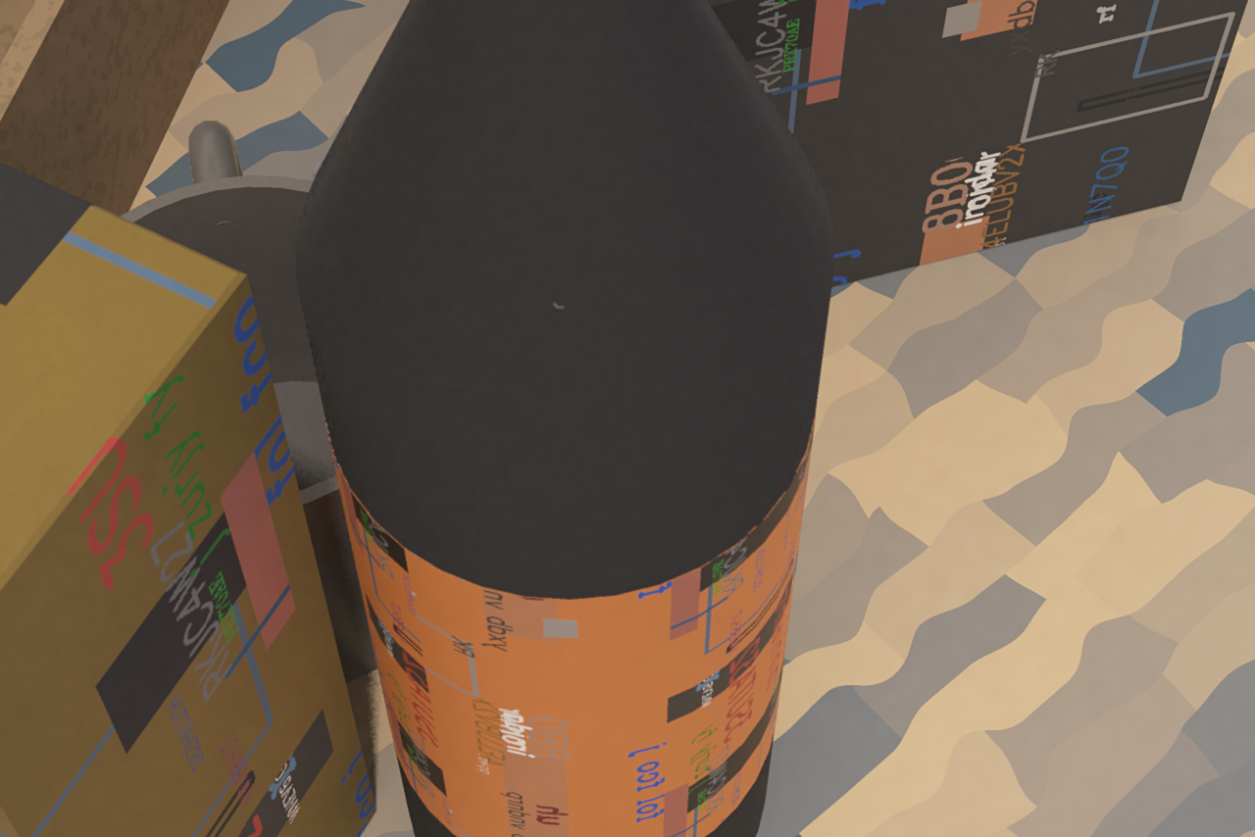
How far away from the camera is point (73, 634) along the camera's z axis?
30.7cm

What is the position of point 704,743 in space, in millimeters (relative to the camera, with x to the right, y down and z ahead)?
(13, 56, 386)

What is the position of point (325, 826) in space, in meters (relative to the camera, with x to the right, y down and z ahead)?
(-0.059, 0.080, 0.442)

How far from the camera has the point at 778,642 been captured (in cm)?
39.0

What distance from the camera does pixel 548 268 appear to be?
0.280 metres

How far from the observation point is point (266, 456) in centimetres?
34.1

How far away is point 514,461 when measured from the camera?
296mm

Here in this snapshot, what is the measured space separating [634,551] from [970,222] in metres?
0.241

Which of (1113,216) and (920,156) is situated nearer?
(920,156)

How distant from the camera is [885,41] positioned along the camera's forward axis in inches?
18.51

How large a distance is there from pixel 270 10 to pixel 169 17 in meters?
0.043

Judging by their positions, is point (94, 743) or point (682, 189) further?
point (94, 743)

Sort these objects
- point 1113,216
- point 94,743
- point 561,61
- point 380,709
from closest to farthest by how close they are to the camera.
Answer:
point 561,61 < point 94,743 < point 380,709 < point 1113,216

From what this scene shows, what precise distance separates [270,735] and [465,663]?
0.186 feet

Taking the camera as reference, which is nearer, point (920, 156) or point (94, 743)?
point (94, 743)

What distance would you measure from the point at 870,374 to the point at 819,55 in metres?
0.091

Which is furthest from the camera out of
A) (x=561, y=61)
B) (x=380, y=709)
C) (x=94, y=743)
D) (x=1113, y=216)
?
(x=1113, y=216)

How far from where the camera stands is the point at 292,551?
367mm

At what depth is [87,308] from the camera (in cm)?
30.6

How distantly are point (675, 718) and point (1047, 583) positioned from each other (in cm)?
15.4

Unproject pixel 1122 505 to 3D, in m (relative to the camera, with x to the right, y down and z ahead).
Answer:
(0.112, 0.020, 0.509)

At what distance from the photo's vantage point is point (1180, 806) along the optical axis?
18.51 inches

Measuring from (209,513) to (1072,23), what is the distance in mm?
240
